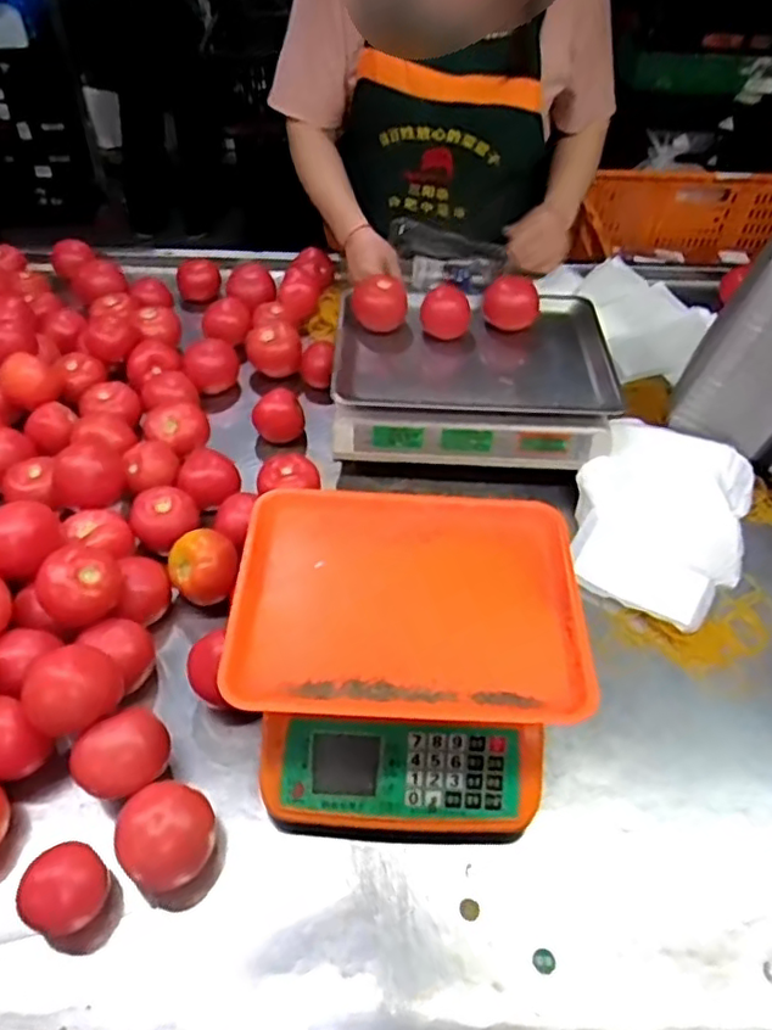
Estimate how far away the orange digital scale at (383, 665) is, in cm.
64.6
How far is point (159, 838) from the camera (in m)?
0.535
